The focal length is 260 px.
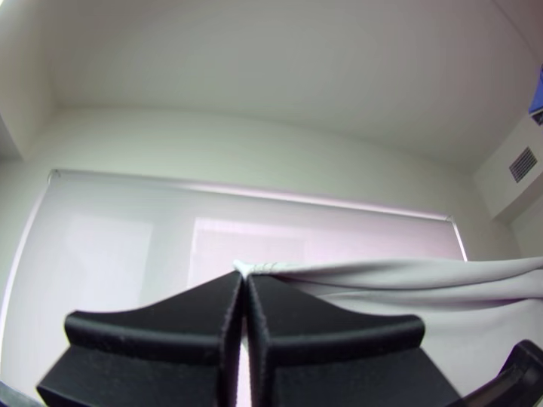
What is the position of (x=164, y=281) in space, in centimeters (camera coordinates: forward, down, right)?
(65.2, 21.7, -29.2)

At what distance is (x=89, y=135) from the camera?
33.13 inches

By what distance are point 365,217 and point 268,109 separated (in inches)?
22.26

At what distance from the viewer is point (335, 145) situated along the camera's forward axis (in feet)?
3.474

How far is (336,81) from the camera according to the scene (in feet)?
2.924

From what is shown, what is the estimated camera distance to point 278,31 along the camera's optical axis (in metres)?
0.741

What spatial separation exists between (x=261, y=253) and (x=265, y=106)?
1.927ft

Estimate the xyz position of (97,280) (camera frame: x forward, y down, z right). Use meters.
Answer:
(0.600, 0.221, -0.491)

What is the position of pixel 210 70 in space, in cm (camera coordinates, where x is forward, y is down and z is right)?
(86.1, -49.8, -21.5)

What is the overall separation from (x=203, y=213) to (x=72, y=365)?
778mm

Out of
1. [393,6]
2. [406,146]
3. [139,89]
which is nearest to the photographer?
[393,6]

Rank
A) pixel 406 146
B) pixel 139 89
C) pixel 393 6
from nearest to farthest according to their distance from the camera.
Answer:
pixel 393 6 < pixel 139 89 < pixel 406 146

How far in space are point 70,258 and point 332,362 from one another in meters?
0.846

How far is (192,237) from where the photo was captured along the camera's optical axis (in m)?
0.740

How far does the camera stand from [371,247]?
0.857 meters

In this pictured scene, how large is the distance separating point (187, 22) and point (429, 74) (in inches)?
36.36

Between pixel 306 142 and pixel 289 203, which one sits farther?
pixel 306 142

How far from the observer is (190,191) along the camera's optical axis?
2.682 ft

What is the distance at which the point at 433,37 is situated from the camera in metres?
0.676

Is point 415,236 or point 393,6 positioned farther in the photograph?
point 415,236

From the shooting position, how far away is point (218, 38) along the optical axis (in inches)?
29.86

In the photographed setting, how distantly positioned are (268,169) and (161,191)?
14.70 inches
